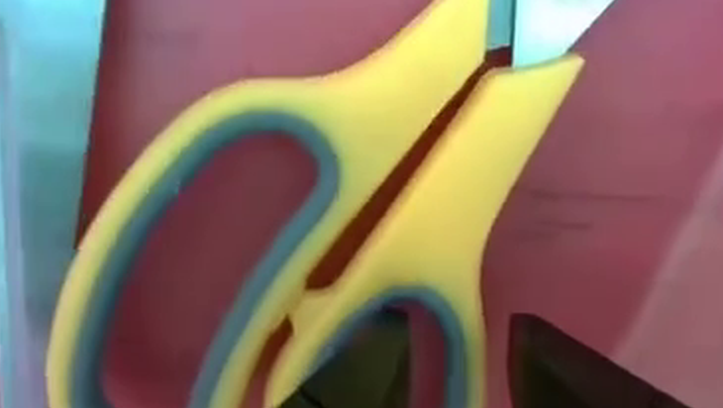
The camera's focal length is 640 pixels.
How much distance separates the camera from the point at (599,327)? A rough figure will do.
Approximately 12 centimeters.
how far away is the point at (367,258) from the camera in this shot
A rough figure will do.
Approximately 10 centimeters.
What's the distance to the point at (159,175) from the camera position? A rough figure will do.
Approximately 10 centimeters.
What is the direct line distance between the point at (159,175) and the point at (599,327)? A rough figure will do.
Approximately 8 centimeters.
